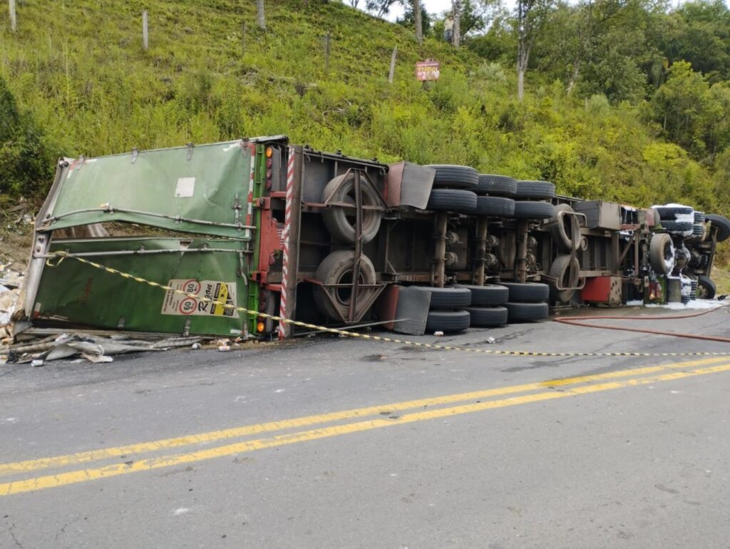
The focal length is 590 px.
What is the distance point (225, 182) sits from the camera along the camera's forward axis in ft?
22.8

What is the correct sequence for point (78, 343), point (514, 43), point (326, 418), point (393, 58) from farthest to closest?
point (514, 43), point (393, 58), point (78, 343), point (326, 418)

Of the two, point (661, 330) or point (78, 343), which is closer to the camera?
point (78, 343)

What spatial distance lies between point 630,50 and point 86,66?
1432 inches

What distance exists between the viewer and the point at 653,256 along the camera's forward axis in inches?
510

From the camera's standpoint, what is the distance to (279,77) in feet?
59.5

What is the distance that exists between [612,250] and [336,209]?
7.97 metres

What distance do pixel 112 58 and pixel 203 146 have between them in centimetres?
1084

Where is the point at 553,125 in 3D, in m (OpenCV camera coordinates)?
(7.86, -6.20, 24.52)

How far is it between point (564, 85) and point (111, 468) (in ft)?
125

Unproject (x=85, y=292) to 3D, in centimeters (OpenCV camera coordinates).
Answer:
(-330, 22, 695)

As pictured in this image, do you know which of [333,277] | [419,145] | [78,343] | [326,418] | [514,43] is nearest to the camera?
[326,418]

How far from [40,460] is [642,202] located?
921 inches

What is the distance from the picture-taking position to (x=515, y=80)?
1264 inches

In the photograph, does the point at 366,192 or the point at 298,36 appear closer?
the point at 366,192

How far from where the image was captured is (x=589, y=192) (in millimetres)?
19297

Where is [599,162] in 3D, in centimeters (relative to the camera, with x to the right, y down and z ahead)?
(914, -438, 2294)

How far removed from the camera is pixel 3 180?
10227mm

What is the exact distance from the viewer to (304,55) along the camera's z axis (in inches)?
863

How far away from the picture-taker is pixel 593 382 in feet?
18.5

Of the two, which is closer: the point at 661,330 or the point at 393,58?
the point at 661,330

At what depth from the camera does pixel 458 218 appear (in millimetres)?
9086

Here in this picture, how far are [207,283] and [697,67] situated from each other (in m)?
54.0
